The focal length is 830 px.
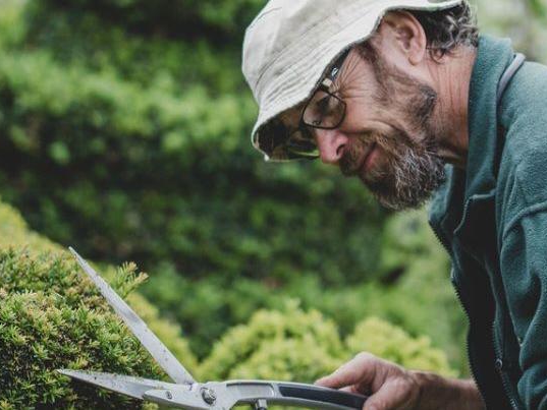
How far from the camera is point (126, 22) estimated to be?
6802 mm

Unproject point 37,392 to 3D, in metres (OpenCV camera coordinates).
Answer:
(-0.63, 0.50, 2.21)

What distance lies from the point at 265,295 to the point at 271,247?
410 mm

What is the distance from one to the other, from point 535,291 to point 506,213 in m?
0.23

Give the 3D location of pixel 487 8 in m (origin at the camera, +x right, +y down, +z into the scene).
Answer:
(2.48, -2.28, 9.57)

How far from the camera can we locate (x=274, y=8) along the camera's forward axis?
269 cm

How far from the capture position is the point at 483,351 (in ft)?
9.83

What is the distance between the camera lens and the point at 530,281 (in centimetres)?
212

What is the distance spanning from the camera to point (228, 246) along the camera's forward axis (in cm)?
660

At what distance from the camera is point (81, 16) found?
686cm

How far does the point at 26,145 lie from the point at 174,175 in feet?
3.79

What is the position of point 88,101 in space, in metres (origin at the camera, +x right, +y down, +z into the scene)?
(-1.38, -0.77, 6.14)

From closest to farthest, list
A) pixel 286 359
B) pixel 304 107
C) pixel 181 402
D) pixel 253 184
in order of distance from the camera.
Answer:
pixel 181 402, pixel 304 107, pixel 286 359, pixel 253 184

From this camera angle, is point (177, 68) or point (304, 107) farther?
point (177, 68)

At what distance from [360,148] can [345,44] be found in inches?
14.2

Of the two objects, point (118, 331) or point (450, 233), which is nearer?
point (118, 331)

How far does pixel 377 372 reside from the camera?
2962mm

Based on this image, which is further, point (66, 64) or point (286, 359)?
point (66, 64)

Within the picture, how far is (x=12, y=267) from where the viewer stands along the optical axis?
2.68 m

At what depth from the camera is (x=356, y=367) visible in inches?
114

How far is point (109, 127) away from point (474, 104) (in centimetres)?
407

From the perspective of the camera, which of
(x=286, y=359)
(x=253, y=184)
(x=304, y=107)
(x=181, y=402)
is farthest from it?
(x=253, y=184)

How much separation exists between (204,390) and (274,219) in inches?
172
